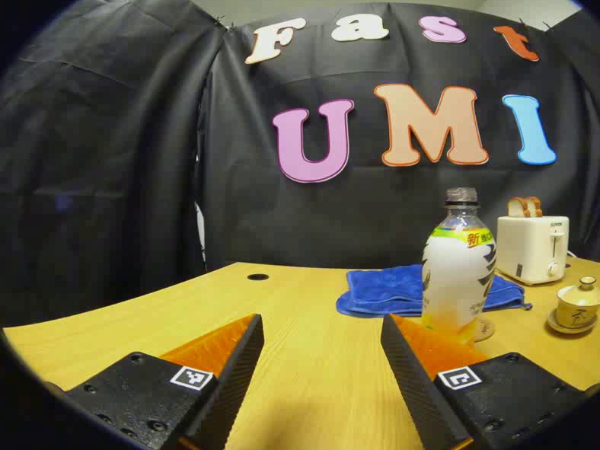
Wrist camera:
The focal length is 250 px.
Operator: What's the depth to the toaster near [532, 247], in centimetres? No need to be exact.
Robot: The toaster near [532, 247] has a depth from the camera of 34 cm.
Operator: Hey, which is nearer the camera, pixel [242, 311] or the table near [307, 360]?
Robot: Of pixel [242, 311] and the table near [307, 360], the shallower in depth is the table near [307, 360].
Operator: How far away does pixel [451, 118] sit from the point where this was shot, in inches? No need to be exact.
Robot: From the lens, pixel [451, 118] is about 24 in away.
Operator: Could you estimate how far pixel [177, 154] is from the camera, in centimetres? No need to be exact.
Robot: Looking through the camera, pixel [177, 154] is about 73 cm away.
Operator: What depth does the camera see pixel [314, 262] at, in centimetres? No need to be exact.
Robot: Along the camera's viewing axis, pixel [314, 262] is 79 cm out.
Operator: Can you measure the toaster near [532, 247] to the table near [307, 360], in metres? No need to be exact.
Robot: The toaster near [532, 247] and the table near [307, 360] are 0.51 m apart.
